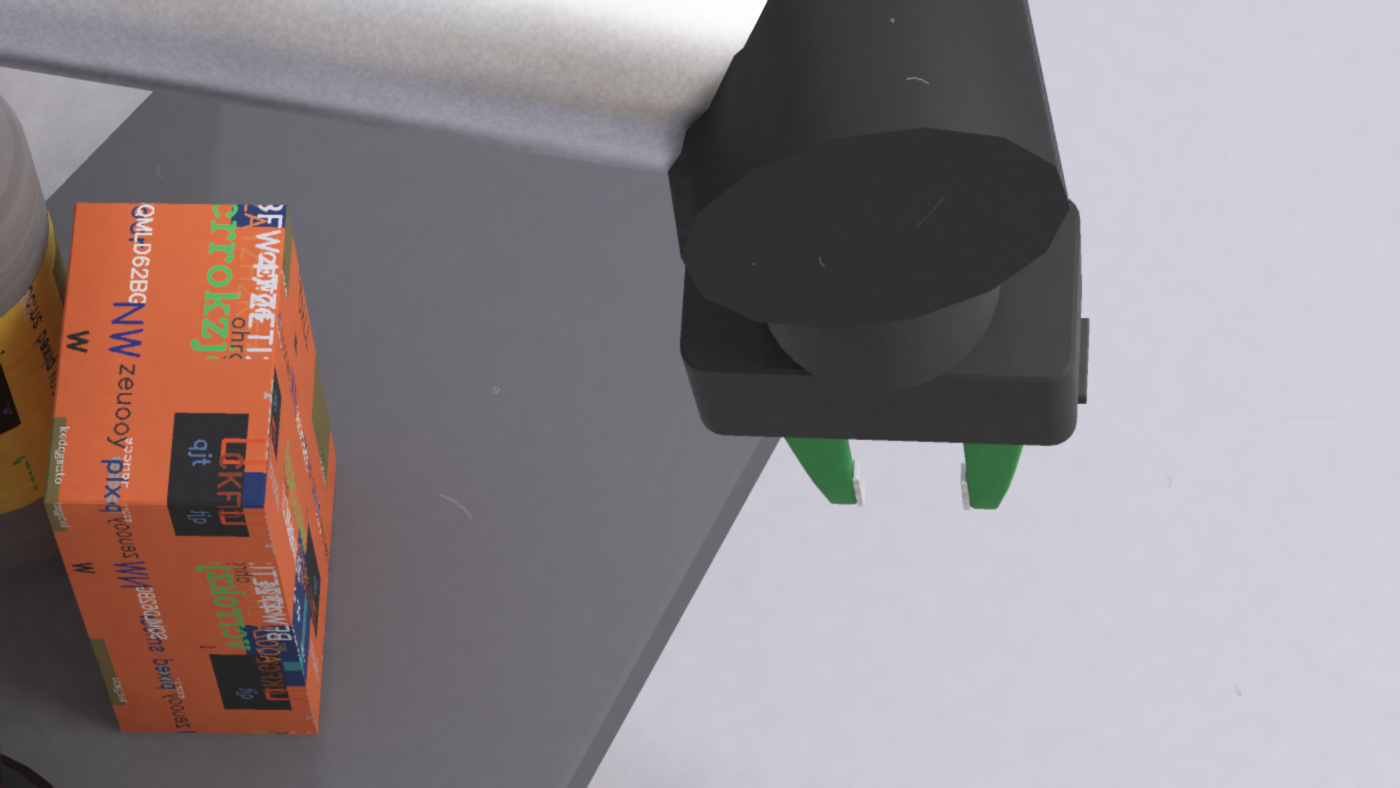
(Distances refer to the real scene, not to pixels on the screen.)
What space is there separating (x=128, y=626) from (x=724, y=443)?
0.718 feet

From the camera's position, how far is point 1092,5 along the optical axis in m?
2.224

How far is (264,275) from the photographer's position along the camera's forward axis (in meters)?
1.192

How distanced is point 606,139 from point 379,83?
0.045m

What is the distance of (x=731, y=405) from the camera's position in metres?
0.960

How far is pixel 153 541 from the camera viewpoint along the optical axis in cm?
118.1

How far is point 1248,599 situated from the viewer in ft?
6.763

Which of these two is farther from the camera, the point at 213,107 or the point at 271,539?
the point at 213,107

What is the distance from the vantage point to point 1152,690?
6.690ft

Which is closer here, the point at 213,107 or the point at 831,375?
the point at 831,375

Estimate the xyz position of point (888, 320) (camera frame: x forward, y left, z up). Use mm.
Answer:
(830, -38, 15)

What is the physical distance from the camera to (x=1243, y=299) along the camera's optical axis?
214.0 centimetres

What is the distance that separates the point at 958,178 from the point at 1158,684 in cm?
128.2

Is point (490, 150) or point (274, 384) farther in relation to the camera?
point (490, 150)

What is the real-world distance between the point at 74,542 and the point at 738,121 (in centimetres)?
45.5

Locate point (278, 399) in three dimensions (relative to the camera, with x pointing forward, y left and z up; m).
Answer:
(1.190, 0.120, -0.002)

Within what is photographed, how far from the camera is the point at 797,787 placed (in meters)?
2.017
